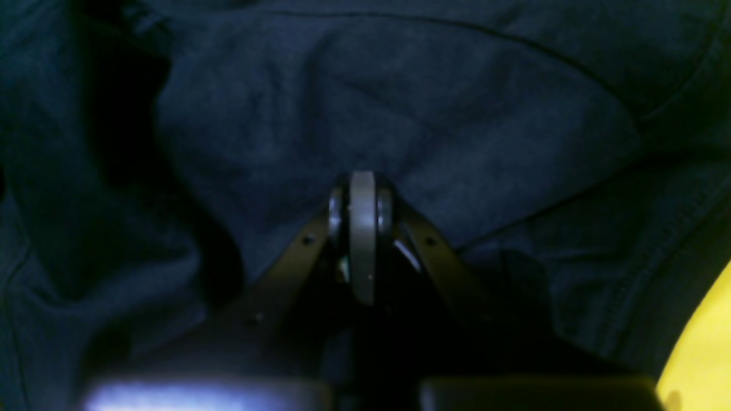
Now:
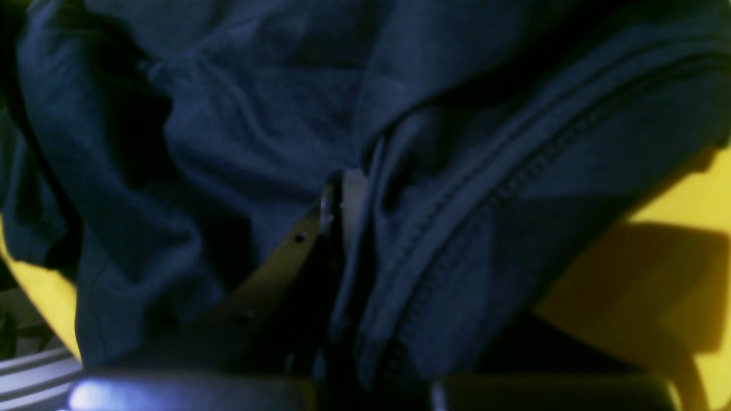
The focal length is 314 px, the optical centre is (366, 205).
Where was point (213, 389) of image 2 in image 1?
on the gripper
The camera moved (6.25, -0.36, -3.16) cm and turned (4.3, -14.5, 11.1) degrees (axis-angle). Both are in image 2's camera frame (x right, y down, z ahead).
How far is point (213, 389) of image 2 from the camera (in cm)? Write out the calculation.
Match in image 1: it moves with the camera, so can't triangulate
Estimated depth: about 3.6 cm
